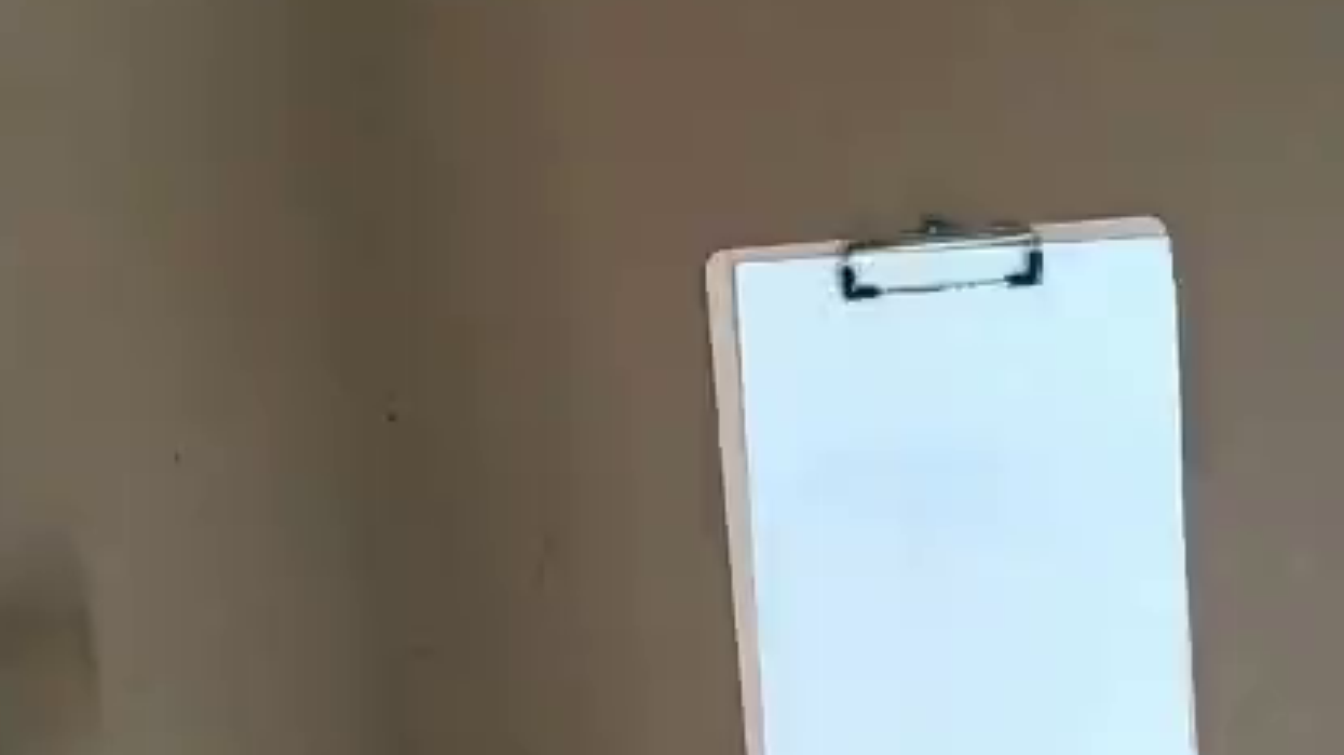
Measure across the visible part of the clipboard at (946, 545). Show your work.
True size ≈ 21.9 cm
Edge pixels: (733, 564), (1182, 526)
Apparent size = √((1182 − 733)² + (564 − 526)²) = 451 px
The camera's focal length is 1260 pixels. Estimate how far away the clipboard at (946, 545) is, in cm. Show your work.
Depth = focal length × true size / apparent size = 1260 × 21.9 / 451 = 61.2 cm
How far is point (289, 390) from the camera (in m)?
0.593
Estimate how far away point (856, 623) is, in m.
0.604
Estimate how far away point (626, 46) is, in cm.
58.9
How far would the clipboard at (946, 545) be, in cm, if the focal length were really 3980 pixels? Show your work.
Depth = focal length × true size / apparent size = 3980 × 21.9 / 451 = 193.3 cm
